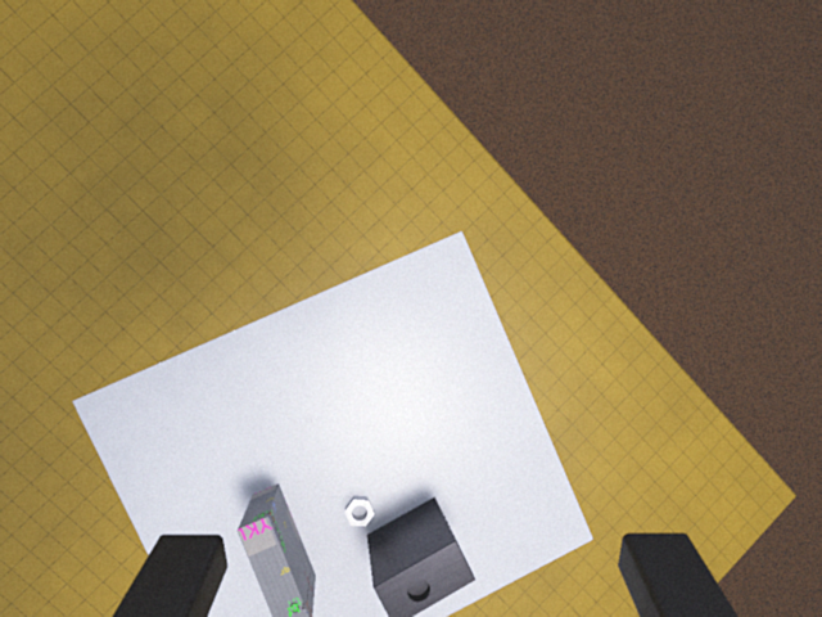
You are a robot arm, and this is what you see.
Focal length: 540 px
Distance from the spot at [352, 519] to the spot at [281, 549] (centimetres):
7.1 cm
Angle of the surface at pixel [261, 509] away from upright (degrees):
0 deg
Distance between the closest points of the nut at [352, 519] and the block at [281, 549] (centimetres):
4.0 cm
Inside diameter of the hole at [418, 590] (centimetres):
1.5 cm
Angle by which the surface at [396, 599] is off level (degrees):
0 deg
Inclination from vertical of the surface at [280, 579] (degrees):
90 deg
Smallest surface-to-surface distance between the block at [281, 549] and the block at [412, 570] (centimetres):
4.7 cm
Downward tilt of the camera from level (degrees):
82 deg
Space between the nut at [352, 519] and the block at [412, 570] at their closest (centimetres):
1.1 cm
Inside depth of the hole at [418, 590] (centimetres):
0.8 cm
